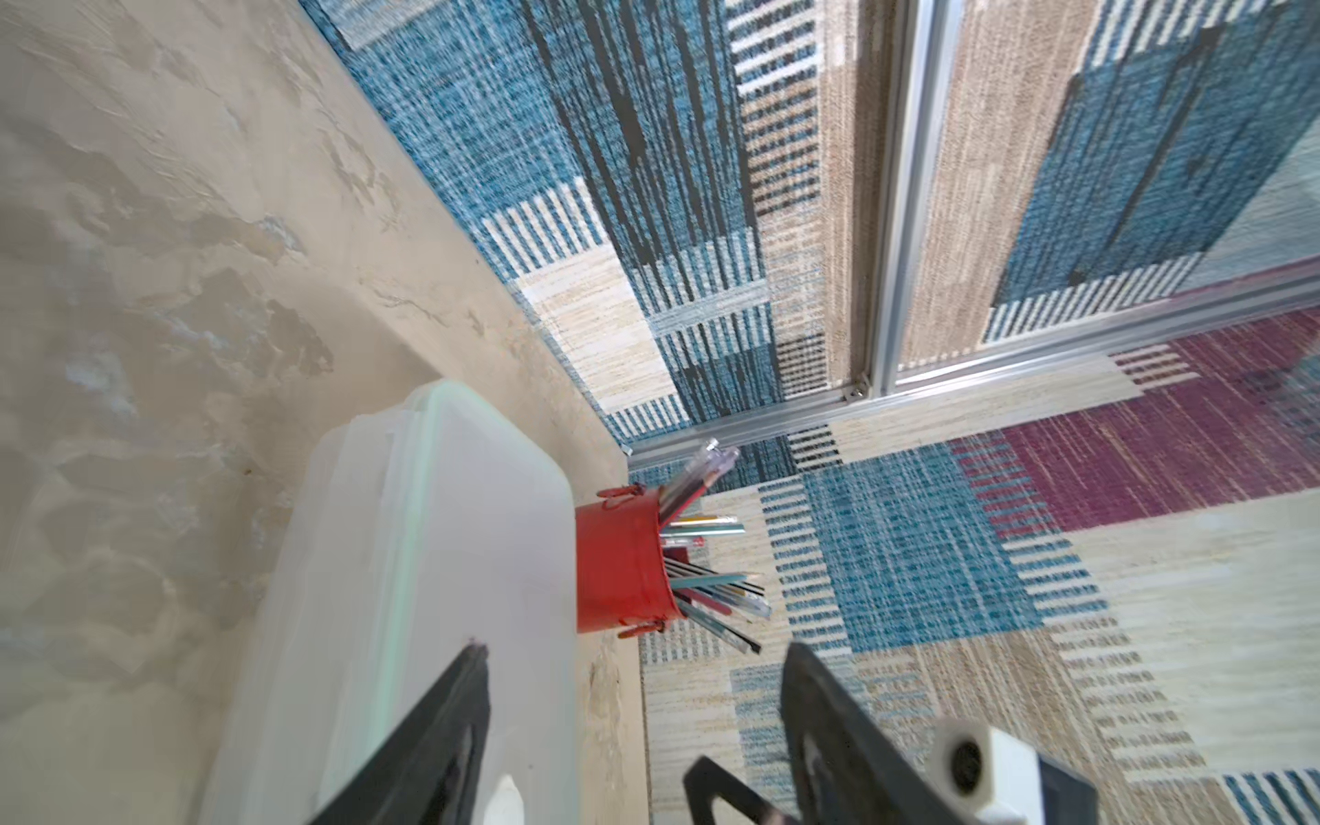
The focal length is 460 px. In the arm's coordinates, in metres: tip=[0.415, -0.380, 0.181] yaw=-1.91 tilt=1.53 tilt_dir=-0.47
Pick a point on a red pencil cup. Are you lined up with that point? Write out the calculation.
Red pencil cup: at (625, 597)
Going straight down, the gripper lands at: (81, 768)
Gap right in the picture ≈ 0.182 m
Gap up in the picture ≈ 0.143 m
Picture right, in the arm's axes = (cos(yaw), sin(yaw)) = (cos(-1.91), sin(-1.91)) = (-0.333, -0.943)
Picture up, in the arm's axes = (-sin(yaw), cos(yaw)) = (0.943, -0.333)
Move = gap right × picture right + gap up × picture up = 0.182 × (-0.333, -0.943) + 0.143 × (0.943, -0.333) = (0.074, -0.219) m
New position = tip + move = (0.415, -0.380) + (0.074, -0.219) = (0.489, -0.599) m
Distance to move = √(0.074² + (-0.219)²) = 0.231 m
Lined up (within 0.02 m)? 0.231 ≥ 0.02, so no
